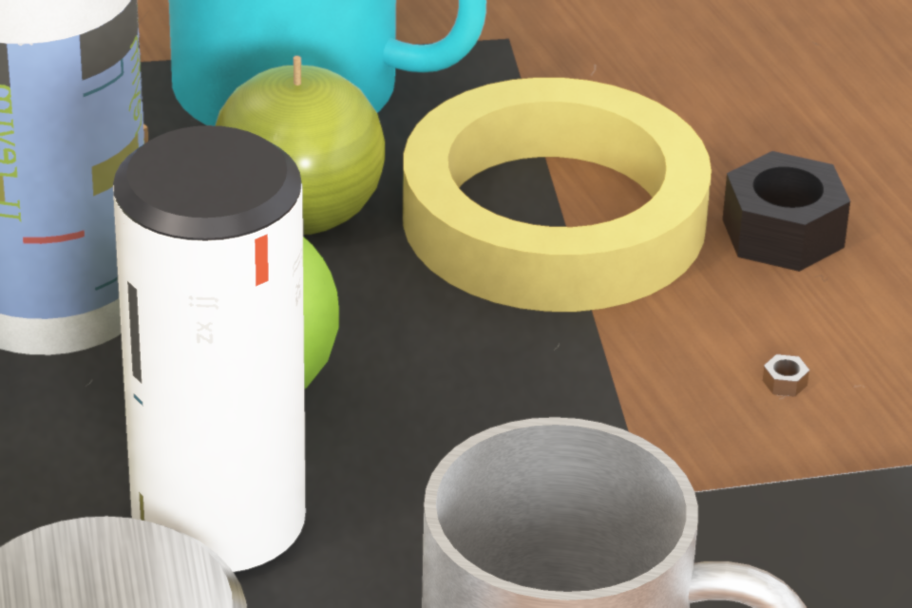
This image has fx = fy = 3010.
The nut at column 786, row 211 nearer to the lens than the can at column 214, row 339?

Nope

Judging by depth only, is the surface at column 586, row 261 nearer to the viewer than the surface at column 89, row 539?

Nope

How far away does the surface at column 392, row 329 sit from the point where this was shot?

Somewhere near 100.8 cm.

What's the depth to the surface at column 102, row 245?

The depth is 97.5 cm.

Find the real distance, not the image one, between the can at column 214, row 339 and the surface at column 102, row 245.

13.7 cm

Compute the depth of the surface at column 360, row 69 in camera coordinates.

108.9 cm, roughly.

